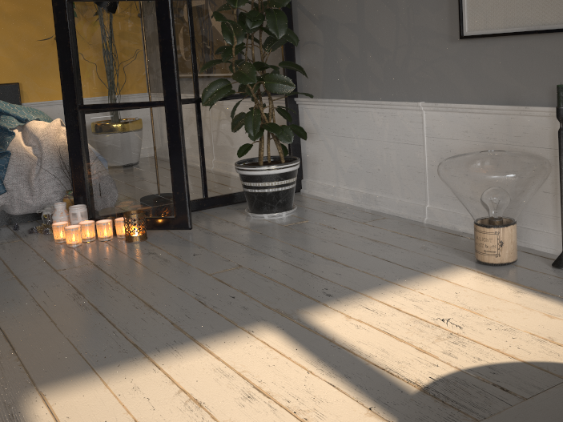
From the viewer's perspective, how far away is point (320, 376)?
1.95m

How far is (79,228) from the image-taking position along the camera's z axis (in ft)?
11.6

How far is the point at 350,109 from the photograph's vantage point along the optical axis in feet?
12.8

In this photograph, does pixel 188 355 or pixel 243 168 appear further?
pixel 243 168

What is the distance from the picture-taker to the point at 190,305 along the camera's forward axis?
8.51ft

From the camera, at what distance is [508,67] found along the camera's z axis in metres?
2.87

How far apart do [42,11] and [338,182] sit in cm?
342

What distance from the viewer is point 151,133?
3.62 metres

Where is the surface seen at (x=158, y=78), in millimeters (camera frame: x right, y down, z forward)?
(-611, -665, 3539)

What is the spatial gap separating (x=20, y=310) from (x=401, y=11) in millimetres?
2154

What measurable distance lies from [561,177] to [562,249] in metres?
0.28

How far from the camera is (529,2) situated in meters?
2.69

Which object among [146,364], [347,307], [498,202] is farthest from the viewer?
[498,202]

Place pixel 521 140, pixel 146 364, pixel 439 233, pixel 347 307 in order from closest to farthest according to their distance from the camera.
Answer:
pixel 146 364 < pixel 347 307 < pixel 521 140 < pixel 439 233

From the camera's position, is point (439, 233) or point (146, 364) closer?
point (146, 364)

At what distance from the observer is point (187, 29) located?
3.96m

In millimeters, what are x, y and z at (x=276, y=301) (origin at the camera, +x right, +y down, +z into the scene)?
(-15, 318, 2556)

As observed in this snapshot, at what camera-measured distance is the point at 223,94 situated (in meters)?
3.54

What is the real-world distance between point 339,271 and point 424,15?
1308mm

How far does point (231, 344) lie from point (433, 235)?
4.52 feet

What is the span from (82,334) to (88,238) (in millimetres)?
1264

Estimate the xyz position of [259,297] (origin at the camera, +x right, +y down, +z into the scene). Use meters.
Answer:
(-0.08, 0.31, 2.61)

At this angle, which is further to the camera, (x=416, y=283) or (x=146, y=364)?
(x=416, y=283)
